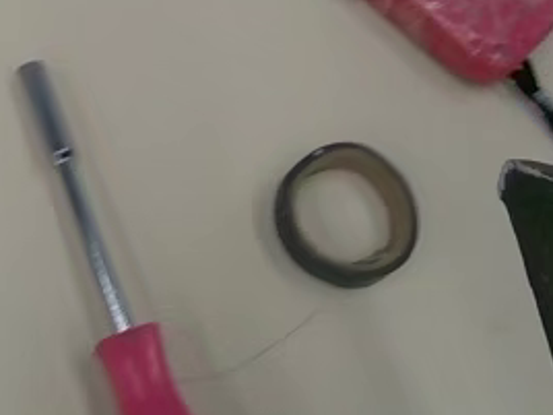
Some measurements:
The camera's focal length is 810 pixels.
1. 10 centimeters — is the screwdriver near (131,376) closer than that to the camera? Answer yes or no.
No.
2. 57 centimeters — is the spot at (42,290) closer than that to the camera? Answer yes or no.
Yes.
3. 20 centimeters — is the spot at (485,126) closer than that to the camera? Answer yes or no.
No.
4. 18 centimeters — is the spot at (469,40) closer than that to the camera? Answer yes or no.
No.
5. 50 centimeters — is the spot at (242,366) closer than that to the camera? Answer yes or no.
Yes.
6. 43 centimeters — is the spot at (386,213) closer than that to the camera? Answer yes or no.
Yes.
